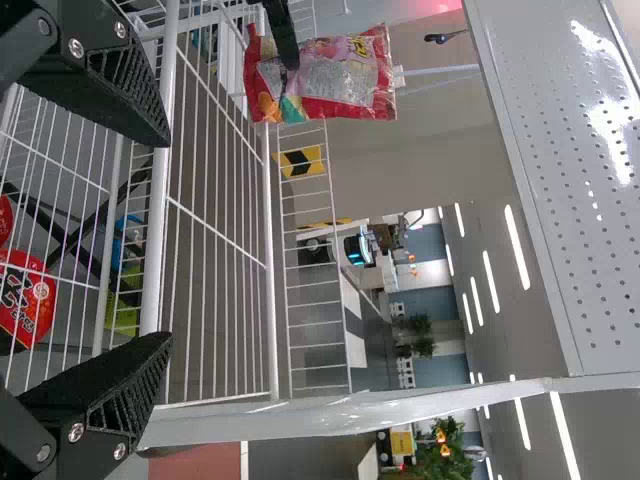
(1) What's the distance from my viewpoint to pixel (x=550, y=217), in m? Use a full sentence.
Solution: From the lens, pixel (x=550, y=217) is about 0.487 m away.
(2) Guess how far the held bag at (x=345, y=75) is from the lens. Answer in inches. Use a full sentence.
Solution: The estimated depth of the held bag at (x=345, y=75) from the camera is 21.1 in.
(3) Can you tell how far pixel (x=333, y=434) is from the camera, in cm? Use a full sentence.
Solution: Seen from the camera, pixel (x=333, y=434) lies at a depth of 23.3 cm.
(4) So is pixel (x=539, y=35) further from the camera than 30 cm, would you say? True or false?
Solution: true
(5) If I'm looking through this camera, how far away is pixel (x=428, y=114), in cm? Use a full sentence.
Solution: In camera coordinates, pixel (x=428, y=114) has a depth of 170.8 cm.
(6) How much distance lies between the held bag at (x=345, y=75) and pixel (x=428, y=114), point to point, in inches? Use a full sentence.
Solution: A string stretched from the held bag at (x=345, y=75) to pixel (x=428, y=114) would measure 50.7 in.
